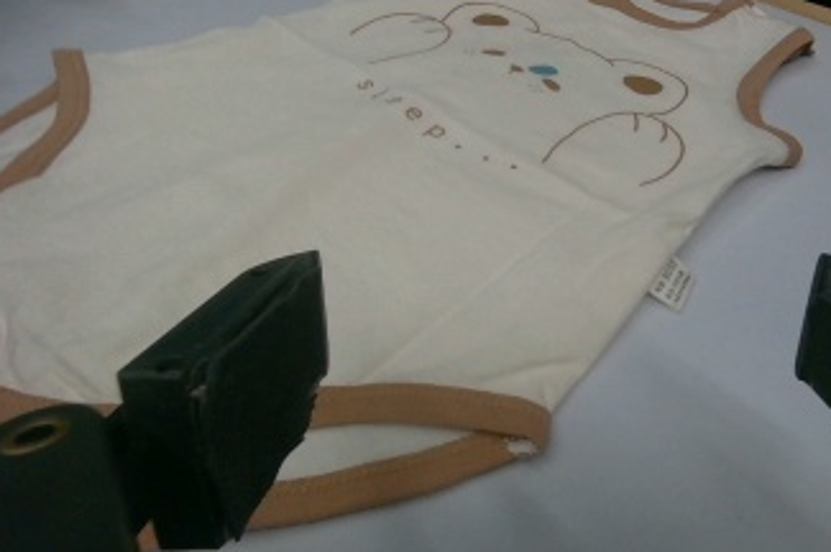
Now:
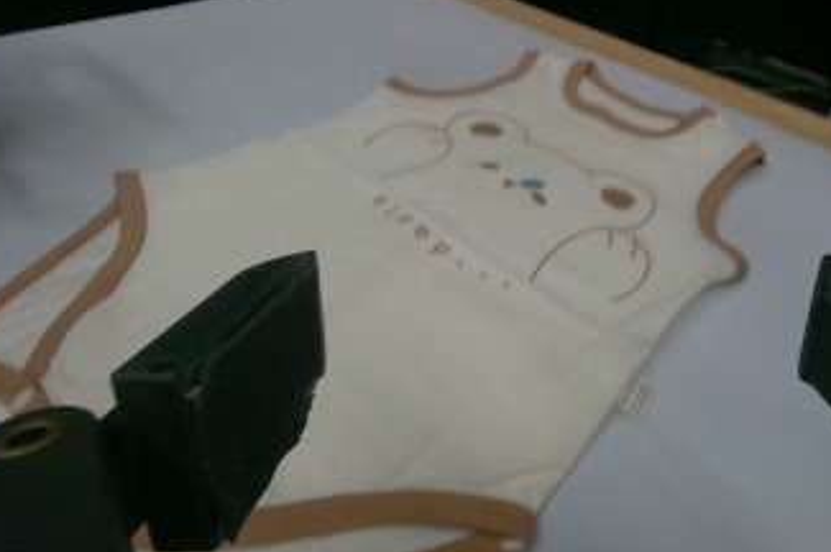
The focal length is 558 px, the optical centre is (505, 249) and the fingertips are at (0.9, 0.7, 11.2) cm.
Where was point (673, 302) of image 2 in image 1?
[715, 184]
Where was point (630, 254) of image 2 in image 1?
[660, 138]
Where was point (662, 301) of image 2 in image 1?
[701, 183]
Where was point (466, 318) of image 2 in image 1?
[465, 200]
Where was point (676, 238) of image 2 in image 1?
[713, 123]
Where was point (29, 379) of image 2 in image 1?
out of view
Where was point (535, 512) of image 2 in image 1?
[550, 410]
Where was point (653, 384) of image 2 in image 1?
[693, 270]
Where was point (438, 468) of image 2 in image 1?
[428, 359]
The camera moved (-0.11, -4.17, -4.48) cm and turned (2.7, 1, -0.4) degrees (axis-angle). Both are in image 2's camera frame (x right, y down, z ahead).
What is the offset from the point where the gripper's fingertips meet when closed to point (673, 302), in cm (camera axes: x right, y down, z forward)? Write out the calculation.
Match in image 1: (715, 184)
Lens distortion: small
Corrected for the turn = (715, 184) rotated by (-2.7, -1, 0.4) degrees = (703, 212)
Disparity in y = 212 - 302 = -90 px
Pixels from centre = 212 - 249 = -37 px
Depth = (focal length × move down - pixels from centre × move ahead) / disparity = (558 × (-4.17) - (-37) × (-4.48)) / (-90) = (-2326.86 - 165.76) / (-90) = -2492.62 / (-90) = 27.7 cm
Right of the camera = (x - centre x) × depth / focal length = (673 - 505) × 27.7 / 558 = 8.3 cm
Down from the camera = (y - centre y) × depth / focal length = (302 - 249) × 27.7 / 558 = 2.6 cm
Offset = (right, down, depth) - fingertips = (8.3, 2.6, 27.7) - (0.9, 0.7, 11.2) = (7.4, 1.9, 16.5) cm
Would the fingertips close on that exact spot? no
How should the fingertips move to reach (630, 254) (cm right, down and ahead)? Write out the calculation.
Match in image 1: (660, 138)
Lens distortion: small
Corrected for the turn = (660, 138) rotated by (-2.7, -1, 0.4) degrees = (649, 167)
Disparity in y = 167 - 254 = -87 px
Pixels from centre = 167 - 249 = -82 px
Depth = (focal length × move down - pixels from centre × move ahead) / disparity = (558 × (-4.17) - (-82) × (-4.48)) / (-87) = (-2326.86 - 367.36) / (-87) = -2694.22 / (-87) = 31.0 cm
Right of the camera = (x - centre x) × depth / focal length = (630 - 505) × 31.0 / 558 = 6.9 cm
Down from the camera = (y - centre y) × depth / focal length = (254 - 249) × 31.0 / 558 = 0.3 cm
Offset = (right, down, depth) - fingertips = (6.9, 0.3, 31.0) - (0.9, 0.7, 11.2) = (6.0, -0.4, 19.8) cm
Would the fingertips close on that exact spot? no
